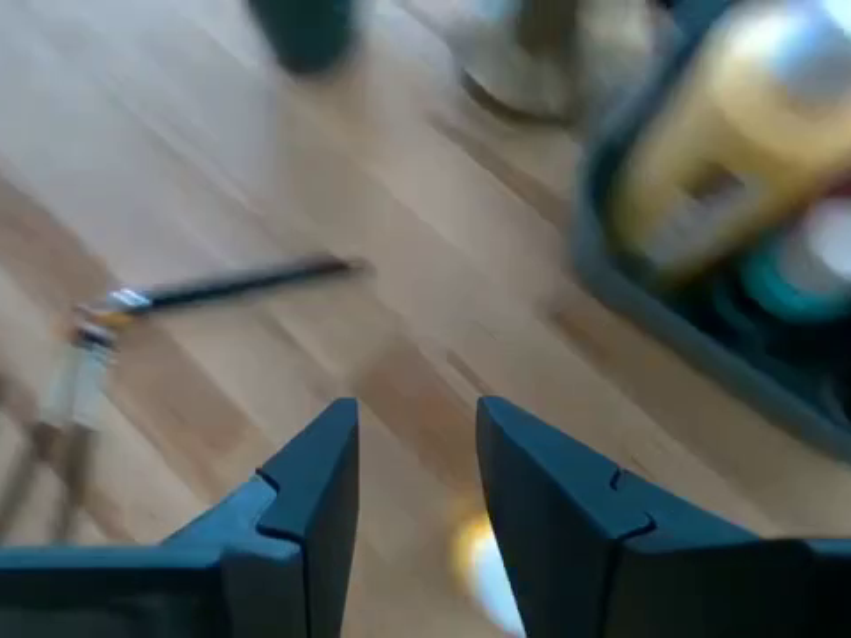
If I pad the canvas so the white cap @ (848, 254) ends up centred, which side needs the extra padding, left or right? right
Suppose a check flags an error unless the yellow bottle @ (780, 116) sits left of the gripper from the camera's view. Would the check pass? no
